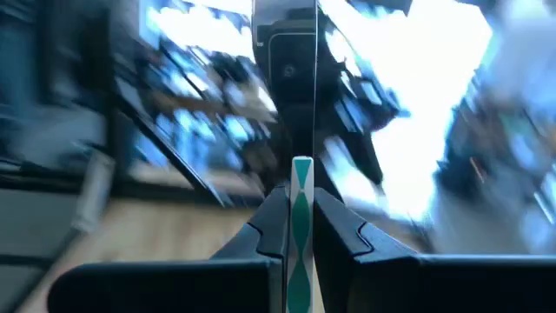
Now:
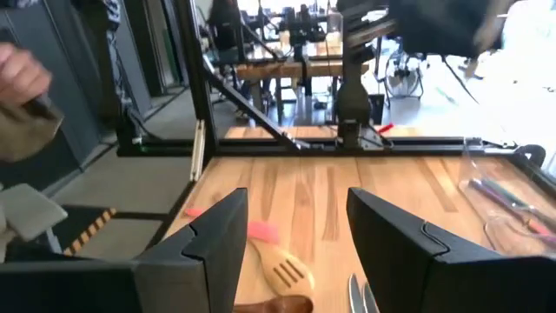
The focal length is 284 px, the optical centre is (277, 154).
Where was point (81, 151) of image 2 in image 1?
out of view
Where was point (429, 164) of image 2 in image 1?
hidden
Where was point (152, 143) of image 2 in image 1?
[26, 174]
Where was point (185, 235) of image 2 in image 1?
on the gripper
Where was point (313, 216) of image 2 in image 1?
hidden
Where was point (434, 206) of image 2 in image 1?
hidden
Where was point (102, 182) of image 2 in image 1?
out of view
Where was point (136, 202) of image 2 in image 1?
out of view
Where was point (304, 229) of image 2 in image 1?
hidden
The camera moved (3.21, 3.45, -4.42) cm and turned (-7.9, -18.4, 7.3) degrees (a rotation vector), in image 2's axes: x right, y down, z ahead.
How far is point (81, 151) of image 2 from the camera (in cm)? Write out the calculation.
Match in image 1: out of view, so can't triangulate
Estimated depth ~ 249.6 cm
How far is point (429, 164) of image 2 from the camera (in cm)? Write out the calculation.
Match in image 1: hidden, so can't triangulate
Estimated depth ~ 65.8 cm
